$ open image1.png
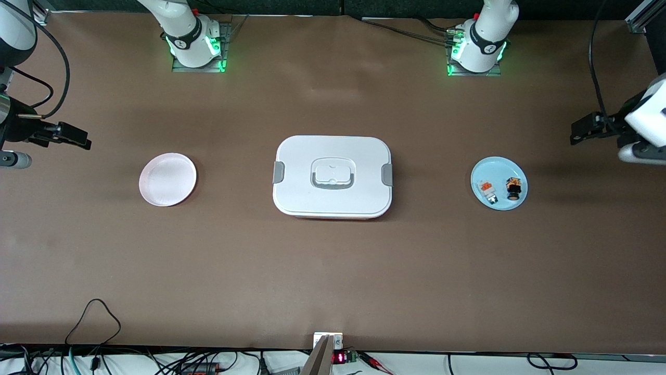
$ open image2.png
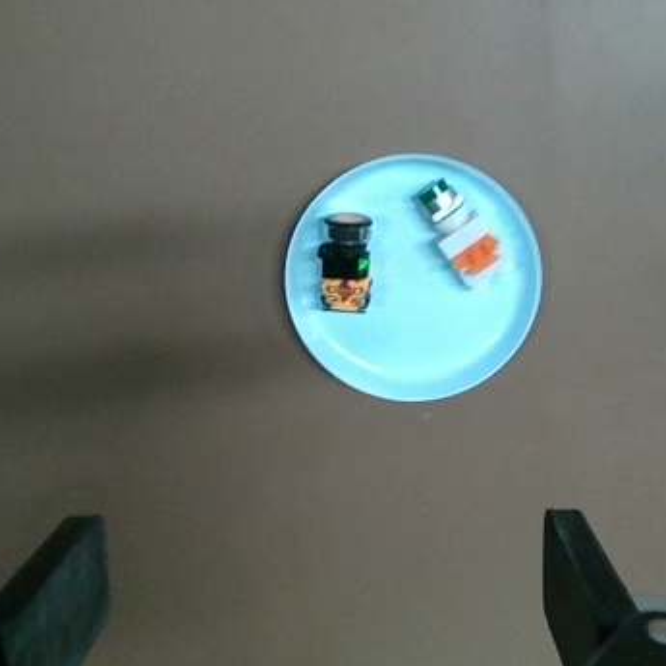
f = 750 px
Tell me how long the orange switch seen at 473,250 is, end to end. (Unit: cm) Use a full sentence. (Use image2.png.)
The longest measurement of the orange switch seen at 473,250 is around 7.8 cm.
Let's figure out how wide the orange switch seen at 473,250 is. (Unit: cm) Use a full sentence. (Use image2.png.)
Side to side, the width of the orange switch seen at 473,250 is about 3.5 cm.
